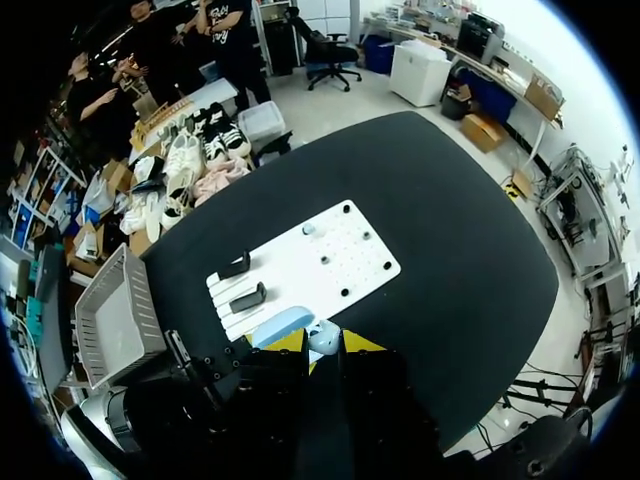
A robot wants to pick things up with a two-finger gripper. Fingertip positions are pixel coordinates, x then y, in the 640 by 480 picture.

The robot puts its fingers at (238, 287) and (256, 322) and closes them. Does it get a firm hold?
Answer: Yes

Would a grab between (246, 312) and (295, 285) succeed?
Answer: No

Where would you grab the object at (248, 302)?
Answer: [[247, 290], [258, 313]]

